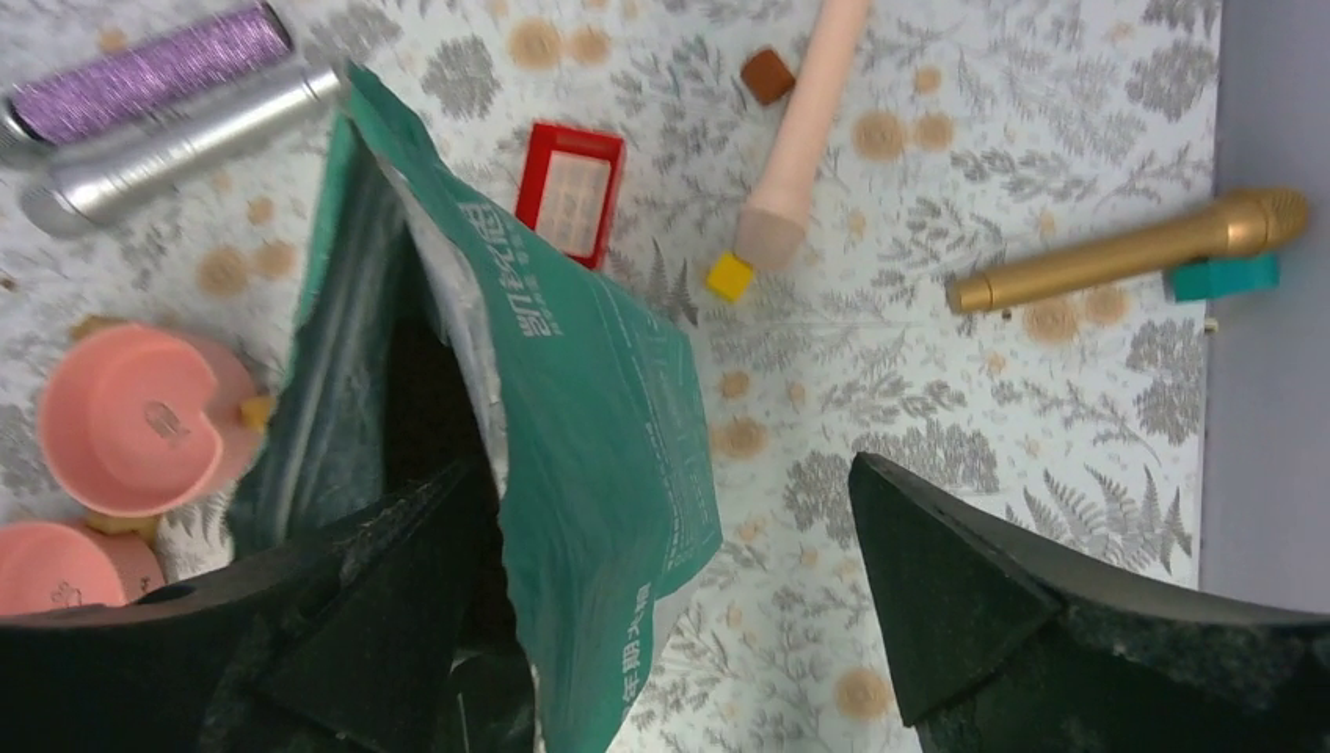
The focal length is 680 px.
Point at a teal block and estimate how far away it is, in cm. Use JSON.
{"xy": [1216, 278], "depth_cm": 46.3}
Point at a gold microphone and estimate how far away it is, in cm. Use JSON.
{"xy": [1253, 218], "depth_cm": 44.7}
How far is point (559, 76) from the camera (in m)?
0.501
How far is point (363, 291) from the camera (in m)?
0.134
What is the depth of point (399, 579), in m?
0.102
